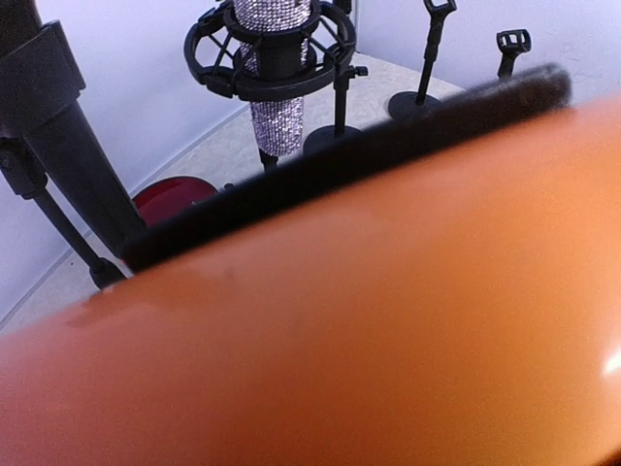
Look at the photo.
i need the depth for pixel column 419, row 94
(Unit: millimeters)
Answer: 574 millimeters from the camera.
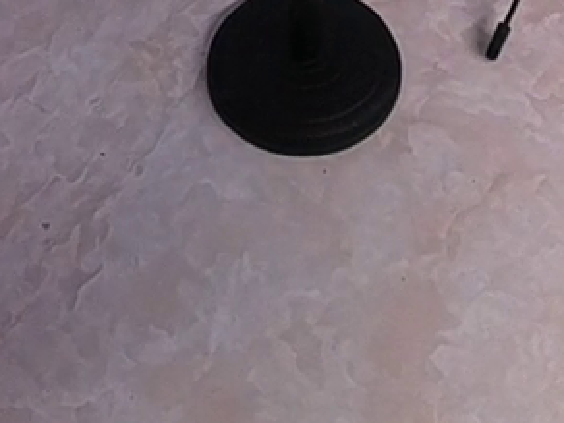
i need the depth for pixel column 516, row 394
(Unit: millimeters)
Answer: 313 millimeters from the camera.
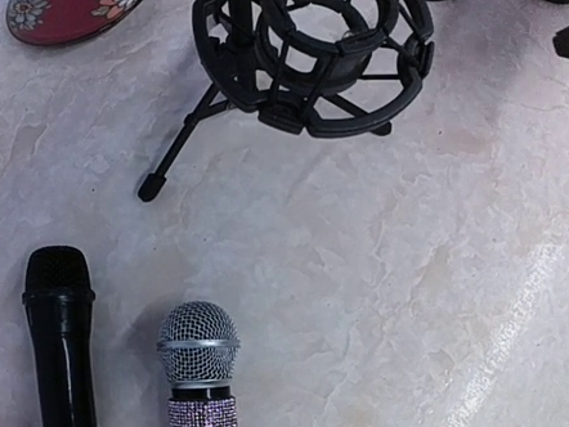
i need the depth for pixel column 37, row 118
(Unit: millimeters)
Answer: 348 millimeters from the camera.
